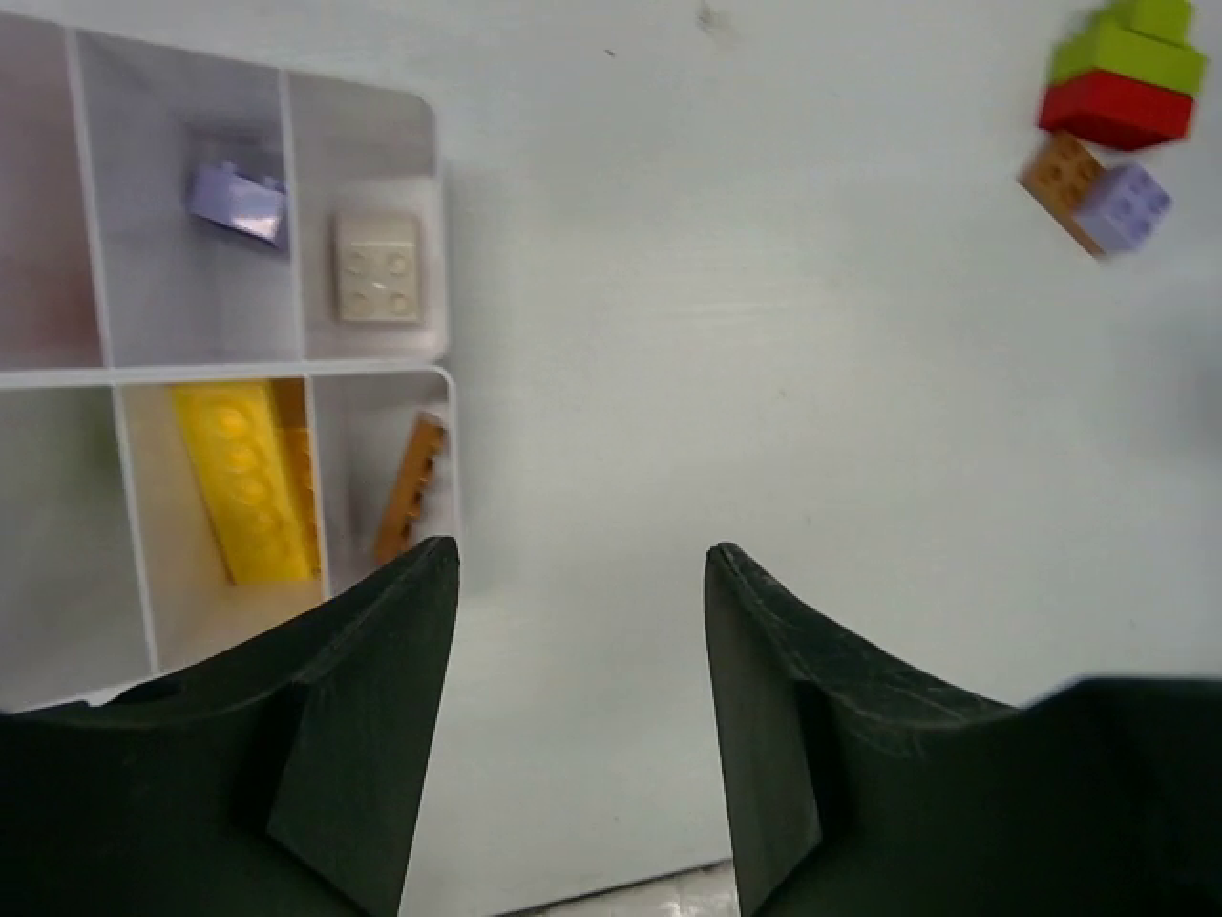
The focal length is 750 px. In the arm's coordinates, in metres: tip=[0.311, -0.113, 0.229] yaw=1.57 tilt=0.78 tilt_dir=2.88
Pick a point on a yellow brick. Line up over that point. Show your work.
Yellow brick: pixel (226, 419)
Spot straight below the gripper: (486, 446)
Gap right in the image ≈ -0.098 m
Gap up in the image ≈ 0.019 m
Image right, in the arm's axes = (cos(yaw), sin(yaw)) = (cos(1.57), sin(1.57)) = (0.001, 1.000)
Image up, in the arm's axes = (-sin(yaw), cos(yaw)) = (-1.000, 0.001)
Move = gap right · image right + gap up · image up = -0.098 · (0.001, 1.000) + 0.019 · (-1.000, 0.001) = (-0.019, -0.098) m
Goal = tip + move = (0.311, -0.113) + (-0.019, -0.098) = (0.292, -0.211) m
Distance to move = √((-0.019)² + (-0.098)²) = 0.100 m
Lined up to begin with (within 0.02 m)? 0.100 ≥ 0.02, so no
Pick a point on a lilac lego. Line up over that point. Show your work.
Lilac lego: pixel (1127, 201)
Spot straight below the gripper: (486, 446)
Gap right in the image ≈ 0.313 m
Gap up in the image ≈ 0.119 m
Image right, in the arm's axes = (cos(yaw), sin(yaw)) = (cos(1.57), sin(1.57)) = (0.001, 1.000)
Image up, in the arm's axes = (-sin(yaw), cos(yaw)) = (-1.000, 0.001)
Move = gap right · image right + gap up · image up = 0.313 · (0.001, 1.000) + 0.119 · (-1.000, 0.001) = (-0.119, 0.313) m
Goal = tip + move = (0.311, -0.113) + (-0.119, 0.313) = (0.192, 0.200) m
Distance to move = √((-0.119)² + 0.313²) = 0.335 m
Lined up to begin with (within 0.02 m)? 0.335 ≥ 0.02, so no
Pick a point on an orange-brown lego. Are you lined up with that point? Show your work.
Orange-brown lego: pixel (1062, 170)
Spot straight below the gripper: (486, 446)
Gap right in the image ≈ 0.291 m
Gap up in the image ≈ 0.137 m
Image right, in the arm's axes = (cos(yaw), sin(yaw)) = (cos(1.57), sin(1.57)) = (0.001, 1.000)
Image up, in the arm's axes = (-sin(yaw), cos(yaw)) = (-1.000, 0.001)
Move = gap right · image right + gap up · image up = 0.291 · (0.001, 1.000) + 0.137 · (-1.000, 0.001) = (-0.137, 0.291) m
Goal = tip + move = (0.311, -0.113) + (-0.137, 0.291) = (0.174, 0.178) m
Distance to move = √((-0.137)² + 0.291²) = 0.322 m
Lined up (within 0.02 m)? 0.322 ≥ 0.02, so no
